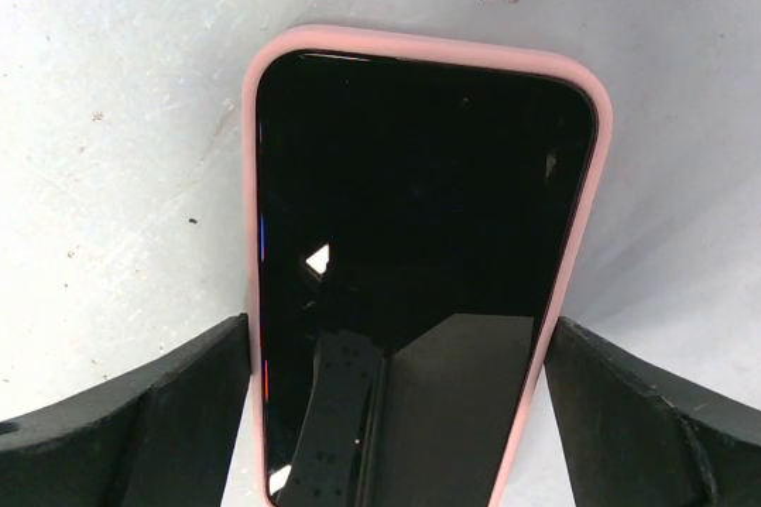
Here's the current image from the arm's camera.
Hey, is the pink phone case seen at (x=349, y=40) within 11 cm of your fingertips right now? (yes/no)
Yes
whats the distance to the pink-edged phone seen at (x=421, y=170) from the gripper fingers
roughly 4.8 cm
